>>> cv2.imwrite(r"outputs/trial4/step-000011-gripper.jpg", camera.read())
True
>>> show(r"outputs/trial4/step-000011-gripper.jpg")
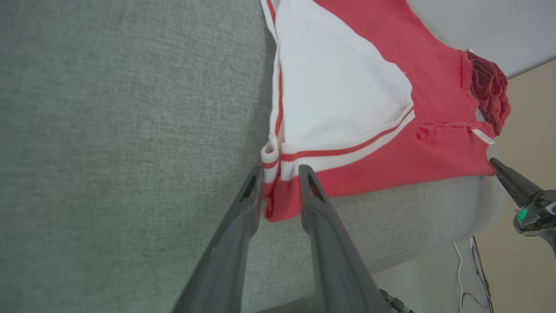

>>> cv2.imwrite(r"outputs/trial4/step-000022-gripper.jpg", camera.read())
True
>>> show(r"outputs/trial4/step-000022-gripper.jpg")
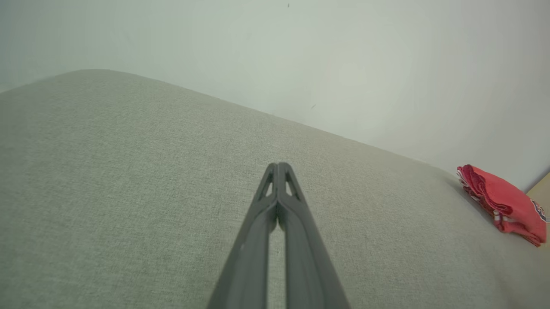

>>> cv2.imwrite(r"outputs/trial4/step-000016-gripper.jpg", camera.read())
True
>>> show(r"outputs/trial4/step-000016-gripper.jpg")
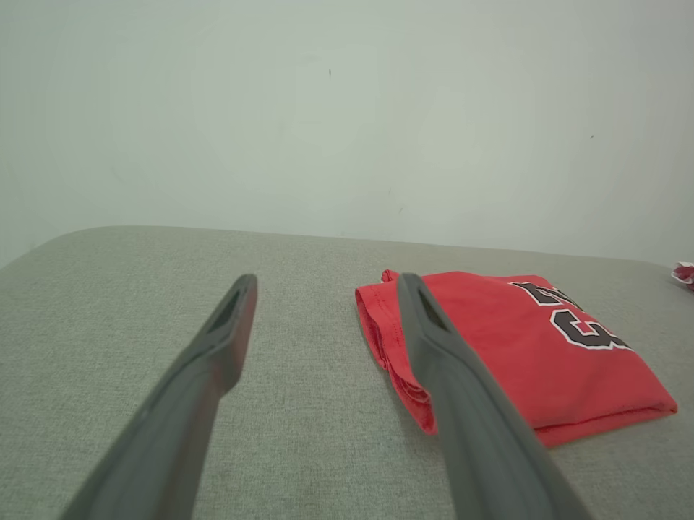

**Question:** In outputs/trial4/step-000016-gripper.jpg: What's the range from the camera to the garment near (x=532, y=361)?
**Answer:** 10.0 inches

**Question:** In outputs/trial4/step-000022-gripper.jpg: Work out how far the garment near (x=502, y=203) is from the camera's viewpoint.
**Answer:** 15.1 inches

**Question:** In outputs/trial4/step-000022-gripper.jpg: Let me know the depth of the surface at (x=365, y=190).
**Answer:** 12.2 inches

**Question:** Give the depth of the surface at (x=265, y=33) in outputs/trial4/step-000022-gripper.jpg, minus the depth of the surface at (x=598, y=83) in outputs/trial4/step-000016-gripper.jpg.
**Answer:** -3.4 inches

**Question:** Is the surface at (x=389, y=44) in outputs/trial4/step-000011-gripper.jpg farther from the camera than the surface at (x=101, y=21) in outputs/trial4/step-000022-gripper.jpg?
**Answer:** No

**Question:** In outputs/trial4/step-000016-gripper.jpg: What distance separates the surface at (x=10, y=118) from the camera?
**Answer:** 22.5 inches

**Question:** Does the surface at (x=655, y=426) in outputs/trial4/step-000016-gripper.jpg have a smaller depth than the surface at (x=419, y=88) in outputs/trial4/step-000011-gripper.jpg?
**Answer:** No

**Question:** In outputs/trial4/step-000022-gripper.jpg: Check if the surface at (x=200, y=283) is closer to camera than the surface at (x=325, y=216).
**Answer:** Yes

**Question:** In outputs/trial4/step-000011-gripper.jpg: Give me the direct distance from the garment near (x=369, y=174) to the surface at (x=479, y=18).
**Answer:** 33.8 inches

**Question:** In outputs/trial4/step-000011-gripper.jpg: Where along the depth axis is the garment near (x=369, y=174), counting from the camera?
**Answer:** 6.0 inches

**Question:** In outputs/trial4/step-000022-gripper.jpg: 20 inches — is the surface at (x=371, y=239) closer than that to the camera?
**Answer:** Yes

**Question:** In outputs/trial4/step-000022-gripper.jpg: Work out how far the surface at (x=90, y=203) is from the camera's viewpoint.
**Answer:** 6.7 inches

